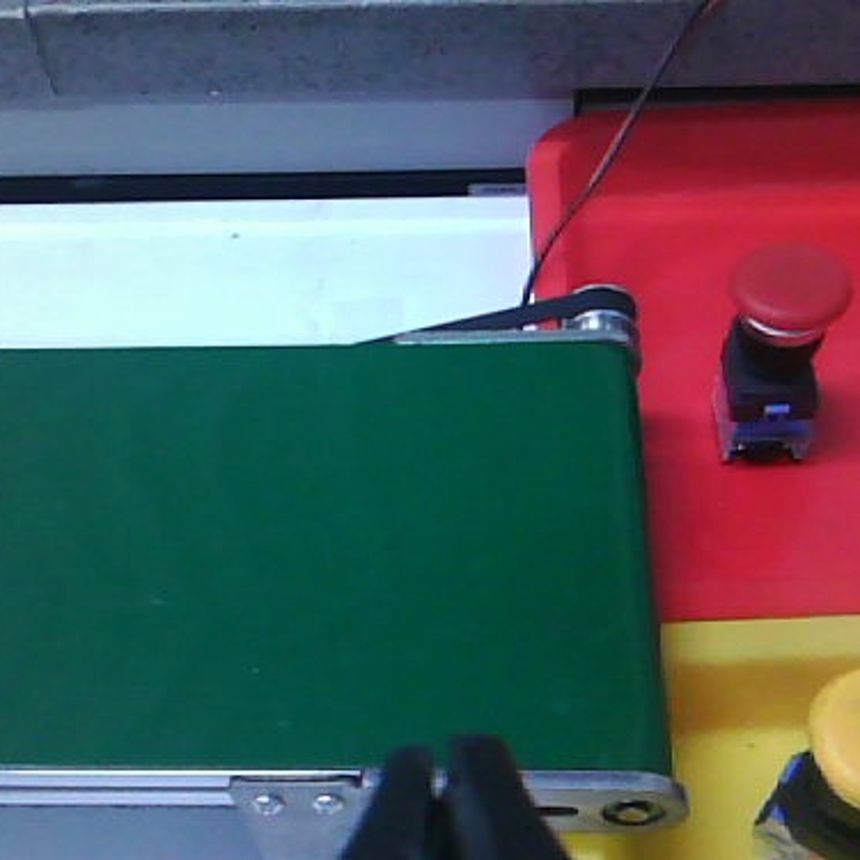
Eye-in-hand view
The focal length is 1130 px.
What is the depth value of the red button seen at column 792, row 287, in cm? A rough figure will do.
36cm.
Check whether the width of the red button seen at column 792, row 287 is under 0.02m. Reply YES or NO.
NO.
